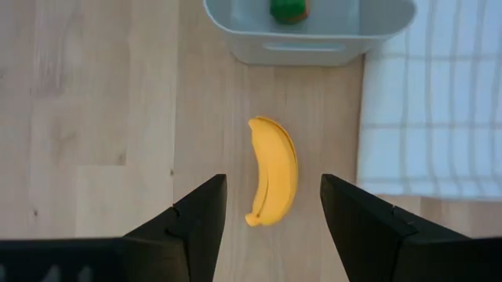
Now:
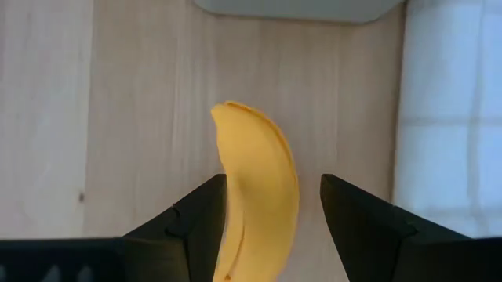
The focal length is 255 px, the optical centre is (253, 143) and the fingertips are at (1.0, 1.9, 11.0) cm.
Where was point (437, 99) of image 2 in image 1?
[381, 113]
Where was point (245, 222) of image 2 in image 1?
[268, 183]
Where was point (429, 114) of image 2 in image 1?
[377, 122]
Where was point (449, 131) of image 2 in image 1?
[389, 132]
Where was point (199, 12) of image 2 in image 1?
[238, 63]
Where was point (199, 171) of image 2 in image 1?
[240, 158]
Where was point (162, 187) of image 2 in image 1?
[218, 167]
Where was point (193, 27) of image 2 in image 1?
[235, 71]
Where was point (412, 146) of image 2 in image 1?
[368, 141]
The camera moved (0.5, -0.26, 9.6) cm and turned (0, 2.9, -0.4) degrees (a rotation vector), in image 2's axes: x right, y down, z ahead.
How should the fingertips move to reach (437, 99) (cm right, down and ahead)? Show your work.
In image 1: (381, 113)
Lens distortion: small
Without the rotation = (381, 113) rotated by (0, -2.9, 0.4) degrees = (365, 115)
Shift in x = 365 - 437 = -72 px
Pixels from centre = 365 - 253 = 112 px
Depth = (focal length × move right - pixels from centre × move ahead) / shift = (255 × 0.5 - 112 × 9.6) / (-72) = (127.5 - 1075.2) / (-72) = -947.7 / (-72) = 13.2 cm
Right of the camera ≈ 9.7 cm
Down from the camera ≈ -2.3 cm
Offset = (right, down, depth) - fingertips = (9.7, -2.3, 13.2) - (1.0, 1.9, 11.0) = (8.7, -4.2, 2.2) cm
If I closed now, would that point be between the fingertips? no
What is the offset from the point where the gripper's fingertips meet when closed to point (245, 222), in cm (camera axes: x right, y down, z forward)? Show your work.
In image 1: (268, 183)
Lens distortion: small
Without the rotation = (268, 183) rotated by (0, -2.9, 0.4) degrees = (255, 183)
Shift in y = 183 - 222 = -39 px
Pixels from centre = 183 - 143 = 40 px
Depth = (focal length × move down - pixels from centre × move ahead) / shift = (255 × (-0.26) - 40 × 9.6) / (-39) = (-66.3 - 384) / (-39) = -450.3 / (-39) = 11.5 cm
Right of the camera = (x - centre x) × depth / focal length = (245 - 253) × 11.5 / 255 = -0.4 cm
Down from the camera = (y - centre y) × depth / focal length = (222 - 143) × 11.5 / 255 = 3.6 cm
Offset = (right, down, depth) - fingertips = (-0.4, 3.6, 11.5) - (1.0, 1.9, 11.0) = (-1.4, 1.7, 0.5) cm
If I closed now, would that point be between the fingertips? maybe
